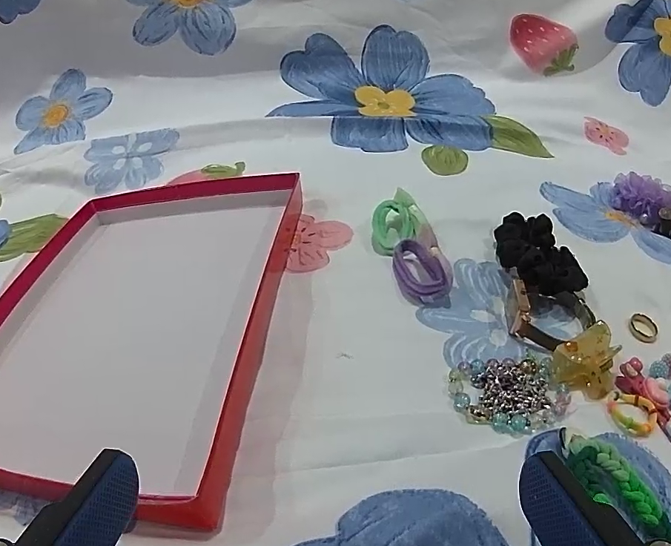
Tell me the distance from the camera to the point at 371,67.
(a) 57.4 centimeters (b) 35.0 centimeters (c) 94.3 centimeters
a
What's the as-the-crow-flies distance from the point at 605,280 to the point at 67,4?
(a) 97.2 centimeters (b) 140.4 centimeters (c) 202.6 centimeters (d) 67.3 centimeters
d
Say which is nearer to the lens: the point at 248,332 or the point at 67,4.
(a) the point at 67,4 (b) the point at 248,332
b
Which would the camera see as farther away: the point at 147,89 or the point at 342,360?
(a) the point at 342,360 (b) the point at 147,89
b
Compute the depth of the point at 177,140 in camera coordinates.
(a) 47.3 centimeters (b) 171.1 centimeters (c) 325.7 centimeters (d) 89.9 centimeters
a
